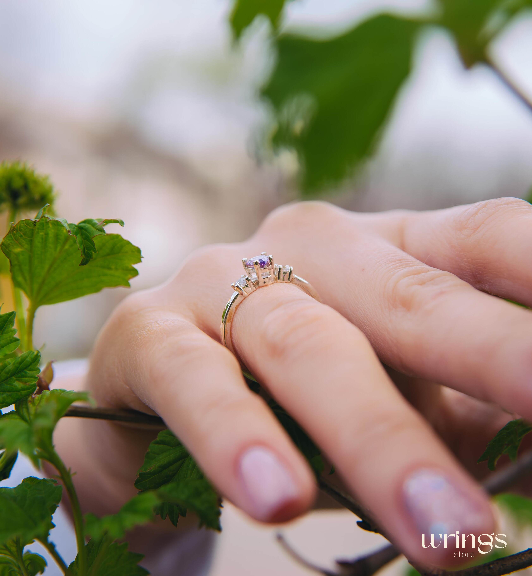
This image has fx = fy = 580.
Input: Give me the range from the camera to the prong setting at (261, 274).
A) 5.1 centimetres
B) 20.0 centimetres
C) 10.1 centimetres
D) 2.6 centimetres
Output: C
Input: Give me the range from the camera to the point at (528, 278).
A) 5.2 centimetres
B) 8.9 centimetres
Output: B
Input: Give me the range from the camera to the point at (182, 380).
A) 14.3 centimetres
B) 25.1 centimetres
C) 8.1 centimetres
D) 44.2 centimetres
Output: C
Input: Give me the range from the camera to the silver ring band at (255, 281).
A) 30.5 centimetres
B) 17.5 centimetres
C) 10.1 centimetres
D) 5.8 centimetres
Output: C
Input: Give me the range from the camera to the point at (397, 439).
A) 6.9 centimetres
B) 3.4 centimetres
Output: A
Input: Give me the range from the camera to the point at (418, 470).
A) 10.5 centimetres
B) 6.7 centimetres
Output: B
